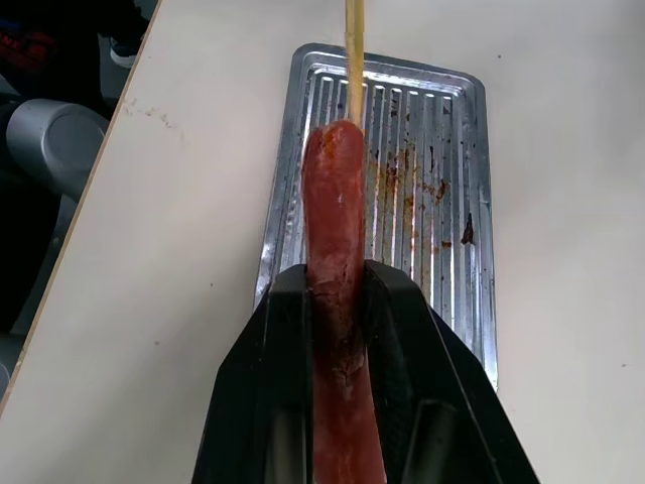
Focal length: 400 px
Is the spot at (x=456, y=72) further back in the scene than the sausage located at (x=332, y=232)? yes
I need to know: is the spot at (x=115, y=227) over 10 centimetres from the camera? yes
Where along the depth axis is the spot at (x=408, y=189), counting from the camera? about 25.4 centimetres
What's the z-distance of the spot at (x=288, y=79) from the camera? about 26.5 centimetres
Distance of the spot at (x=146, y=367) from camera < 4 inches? no
